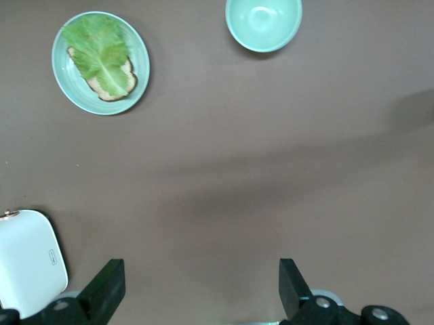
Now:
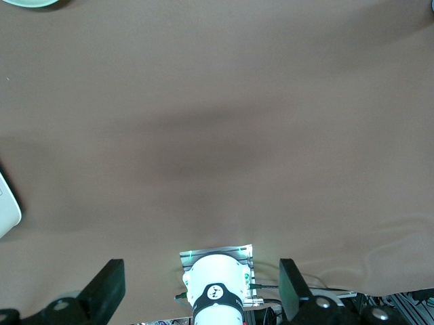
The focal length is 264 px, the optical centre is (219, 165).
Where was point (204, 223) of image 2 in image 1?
[235, 297]
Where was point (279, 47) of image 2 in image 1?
[304, 140]
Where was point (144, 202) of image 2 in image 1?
[179, 274]
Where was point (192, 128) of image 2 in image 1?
[226, 208]
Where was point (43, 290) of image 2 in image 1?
out of view
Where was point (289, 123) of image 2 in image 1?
[316, 204]
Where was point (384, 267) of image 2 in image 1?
out of view
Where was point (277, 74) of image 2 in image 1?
[303, 162]
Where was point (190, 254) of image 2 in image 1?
out of view
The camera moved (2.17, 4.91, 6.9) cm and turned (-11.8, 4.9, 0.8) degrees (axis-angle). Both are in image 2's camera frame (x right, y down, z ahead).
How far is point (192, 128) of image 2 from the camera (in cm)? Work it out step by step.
Match in image 1: (226, 208)
Lens distortion: small
Corrected for the turn = (226, 208) rotated by (11.8, -4.9, -0.8) degrees = (204, 153)
Disparity in y = 153 − 128 = 25 px
Pixels from centre = 153 − 165 = -12 px
Depth = (focal length × move down − pixels from centre × move ahead) ÷ disparity = (264 × 4.91 − (-12) × 6.9) ÷ 25 = (1296.24 − (-82.8)) ÷ 25 = 1379.04 ÷ 25 = 55.2 cm
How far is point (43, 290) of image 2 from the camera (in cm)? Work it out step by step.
Match in image 1: out of view, so can't triangulate
Depth ≈ 73.5 cm
